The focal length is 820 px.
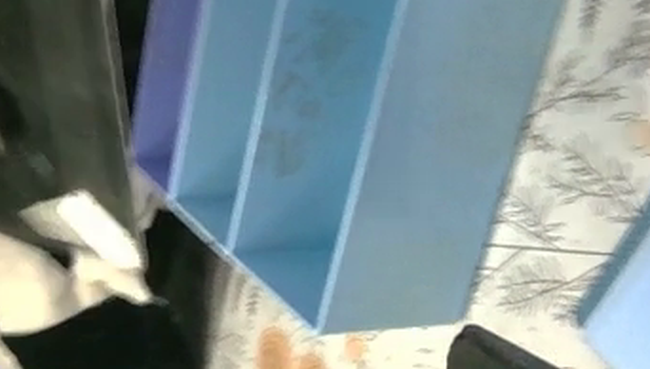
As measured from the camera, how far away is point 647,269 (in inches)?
10.11

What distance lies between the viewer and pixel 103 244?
18.4 centimetres

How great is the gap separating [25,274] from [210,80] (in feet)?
0.576

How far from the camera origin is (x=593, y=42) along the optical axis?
0.296 meters

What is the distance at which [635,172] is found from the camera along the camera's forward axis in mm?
278

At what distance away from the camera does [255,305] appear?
1.593 feet

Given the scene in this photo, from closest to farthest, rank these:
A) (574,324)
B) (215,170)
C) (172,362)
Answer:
(574,324)
(215,170)
(172,362)

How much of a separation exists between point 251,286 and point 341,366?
100mm

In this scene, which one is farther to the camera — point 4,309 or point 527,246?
point 4,309

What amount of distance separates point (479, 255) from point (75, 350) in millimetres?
278

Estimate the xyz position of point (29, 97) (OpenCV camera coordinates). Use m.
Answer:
(-0.065, -0.019, 0.174)

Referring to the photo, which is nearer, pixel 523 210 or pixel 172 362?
pixel 523 210

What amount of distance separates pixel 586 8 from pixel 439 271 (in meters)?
0.105

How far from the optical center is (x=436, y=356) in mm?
350

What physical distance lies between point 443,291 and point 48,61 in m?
0.201

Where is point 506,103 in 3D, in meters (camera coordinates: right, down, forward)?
(0.063, -0.028, 0.308)

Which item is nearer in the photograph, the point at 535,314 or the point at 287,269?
the point at 535,314

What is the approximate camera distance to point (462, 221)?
31.8cm

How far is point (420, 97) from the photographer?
0.284m

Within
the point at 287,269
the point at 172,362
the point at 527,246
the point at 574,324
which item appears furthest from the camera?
the point at 172,362

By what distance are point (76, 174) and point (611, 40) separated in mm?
191

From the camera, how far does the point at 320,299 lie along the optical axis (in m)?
0.316

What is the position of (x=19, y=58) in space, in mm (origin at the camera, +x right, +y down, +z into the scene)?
(-65, -27, 170)
